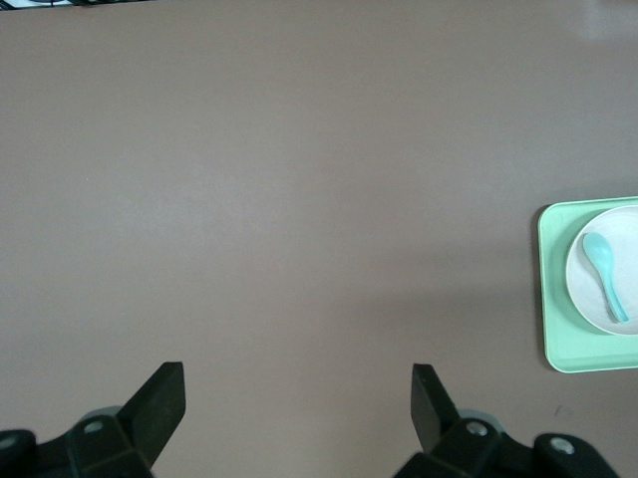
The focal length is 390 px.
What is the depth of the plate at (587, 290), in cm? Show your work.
Real span: about 17.8 cm
Edges: (601, 213), (601, 330)
Span in the image = 330 - 213 = 117 px
Depth = focal length * real span / span in the image = 390 * 17.8 / 117 = 59.3 cm
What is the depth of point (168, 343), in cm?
59.7
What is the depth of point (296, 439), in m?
0.600
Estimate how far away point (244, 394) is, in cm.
59.9
